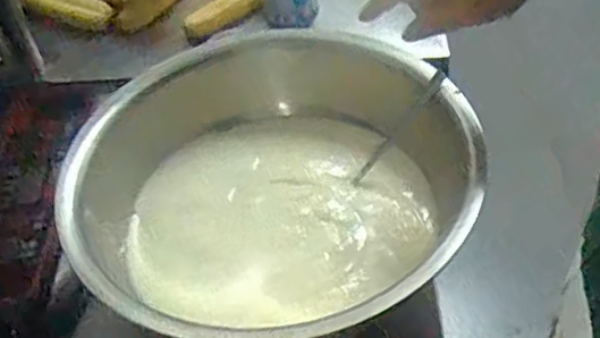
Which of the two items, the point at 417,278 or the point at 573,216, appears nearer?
the point at 417,278

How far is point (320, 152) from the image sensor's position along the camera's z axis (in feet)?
2.153

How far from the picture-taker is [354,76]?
0.672 m

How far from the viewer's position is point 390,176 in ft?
2.082

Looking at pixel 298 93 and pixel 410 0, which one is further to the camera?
pixel 298 93

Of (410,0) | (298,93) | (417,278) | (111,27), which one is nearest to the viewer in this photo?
(417,278)

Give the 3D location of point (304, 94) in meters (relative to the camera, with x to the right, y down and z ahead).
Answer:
(0.004, -0.067, 0.665)

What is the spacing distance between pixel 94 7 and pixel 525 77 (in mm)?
510

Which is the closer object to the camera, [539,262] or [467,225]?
[467,225]

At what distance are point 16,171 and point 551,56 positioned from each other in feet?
1.538

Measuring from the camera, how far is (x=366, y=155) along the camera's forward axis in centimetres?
64.9

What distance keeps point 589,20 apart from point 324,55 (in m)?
0.234

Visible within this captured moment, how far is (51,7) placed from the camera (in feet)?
2.770

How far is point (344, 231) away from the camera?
23.56 inches

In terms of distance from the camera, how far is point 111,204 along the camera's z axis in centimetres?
63.9

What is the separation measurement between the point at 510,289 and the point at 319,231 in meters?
0.160

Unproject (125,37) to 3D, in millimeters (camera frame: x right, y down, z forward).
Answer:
(-212, -159, 902)

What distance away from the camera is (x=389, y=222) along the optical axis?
23.82 inches

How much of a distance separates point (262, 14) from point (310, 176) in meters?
0.278

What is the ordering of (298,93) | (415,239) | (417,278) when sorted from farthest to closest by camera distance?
(298,93)
(415,239)
(417,278)

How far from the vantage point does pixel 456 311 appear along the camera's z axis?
58.0cm

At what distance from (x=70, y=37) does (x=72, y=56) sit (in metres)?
0.025

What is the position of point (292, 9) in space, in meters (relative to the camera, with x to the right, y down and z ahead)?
(-0.009, -0.183, 0.845)
